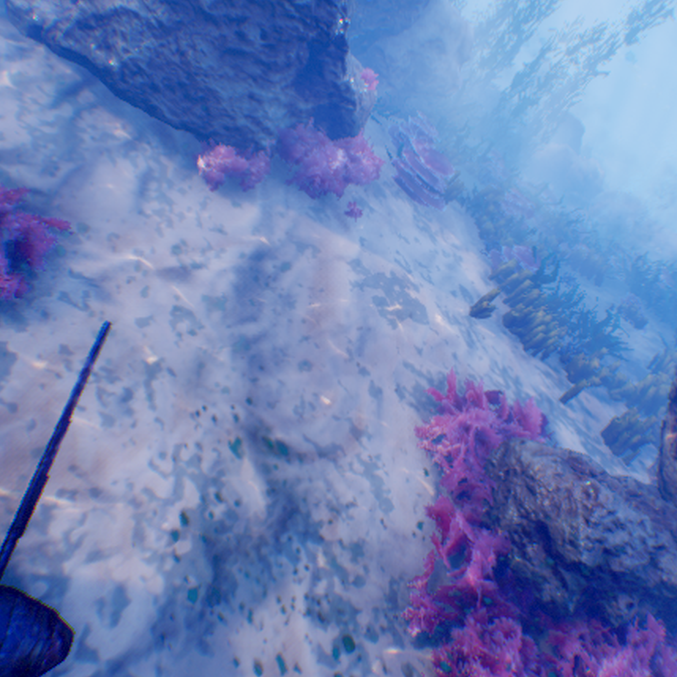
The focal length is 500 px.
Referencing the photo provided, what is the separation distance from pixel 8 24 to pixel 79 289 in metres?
4.63

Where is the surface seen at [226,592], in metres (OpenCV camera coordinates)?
(-0.87, 2.03, 4.40)

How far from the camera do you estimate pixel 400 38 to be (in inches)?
458

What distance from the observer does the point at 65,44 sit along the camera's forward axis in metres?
6.57

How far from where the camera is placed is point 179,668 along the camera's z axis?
3.95 meters

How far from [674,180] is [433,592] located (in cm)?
6017

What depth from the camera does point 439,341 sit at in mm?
7710

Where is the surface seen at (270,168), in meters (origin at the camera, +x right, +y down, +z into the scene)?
(-0.99, -2.58, 7.55)

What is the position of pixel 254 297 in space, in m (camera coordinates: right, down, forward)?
(-1.04, -0.55, 6.64)

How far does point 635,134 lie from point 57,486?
2782 inches

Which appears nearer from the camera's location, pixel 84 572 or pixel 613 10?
pixel 84 572

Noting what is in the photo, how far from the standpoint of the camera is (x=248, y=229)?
7214 mm

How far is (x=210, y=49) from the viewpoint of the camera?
6.35 meters

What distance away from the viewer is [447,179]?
35.0ft

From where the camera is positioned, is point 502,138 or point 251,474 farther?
point 502,138

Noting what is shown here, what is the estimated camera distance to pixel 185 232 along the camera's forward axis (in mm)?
6734

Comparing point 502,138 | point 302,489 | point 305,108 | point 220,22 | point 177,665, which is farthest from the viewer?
point 502,138

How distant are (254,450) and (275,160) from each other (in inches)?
196

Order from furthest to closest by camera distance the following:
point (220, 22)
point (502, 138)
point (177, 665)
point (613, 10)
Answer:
point (613, 10) > point (502, 138) > point (220, 22) > point (177, 665)

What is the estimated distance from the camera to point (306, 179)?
8040 mm

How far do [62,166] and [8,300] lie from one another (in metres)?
2.24

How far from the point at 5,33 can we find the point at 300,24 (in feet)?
13.5

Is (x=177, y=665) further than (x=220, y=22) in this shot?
No
